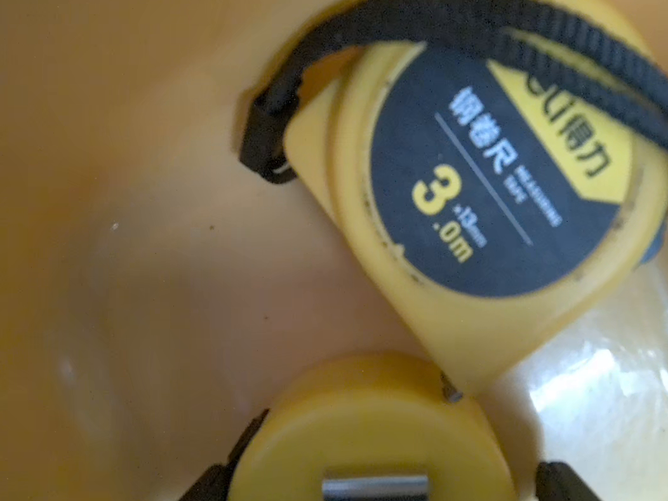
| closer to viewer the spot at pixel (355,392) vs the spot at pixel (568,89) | the spot at pixel (568,89) |
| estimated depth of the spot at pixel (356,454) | 8.1 cm |
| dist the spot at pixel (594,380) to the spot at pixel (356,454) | 5.7 cm |
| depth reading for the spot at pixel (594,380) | 9.2 cm |
